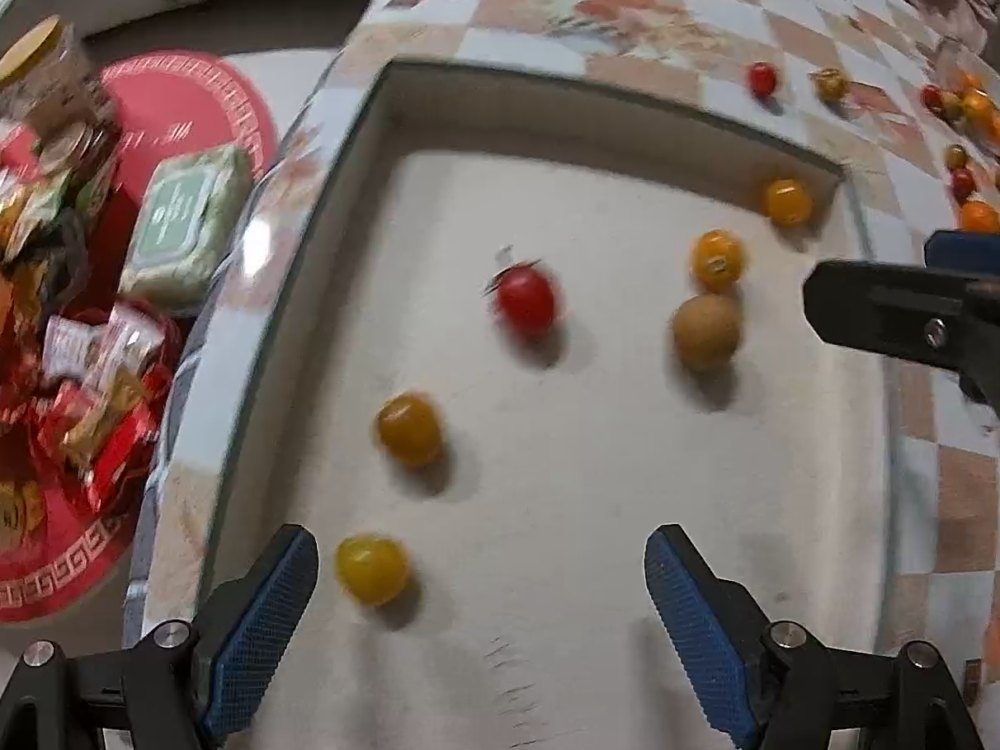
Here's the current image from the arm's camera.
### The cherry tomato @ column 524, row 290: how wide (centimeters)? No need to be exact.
approx. 2 centimeters

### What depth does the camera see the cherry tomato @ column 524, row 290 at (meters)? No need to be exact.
approx. 0.16 meters

